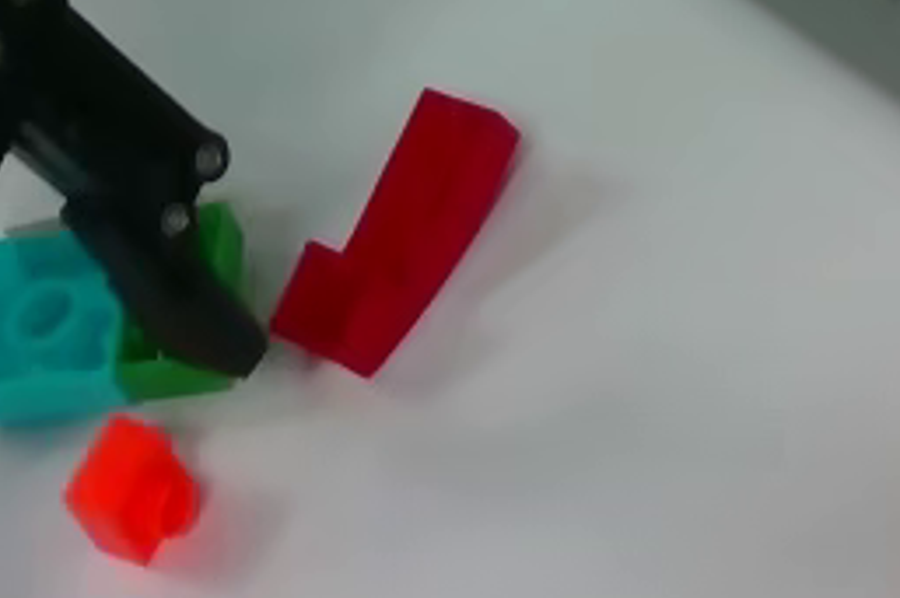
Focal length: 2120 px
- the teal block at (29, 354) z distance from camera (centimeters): 33.9
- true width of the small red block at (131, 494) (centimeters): 1.7
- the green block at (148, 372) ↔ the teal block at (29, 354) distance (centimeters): 2.1
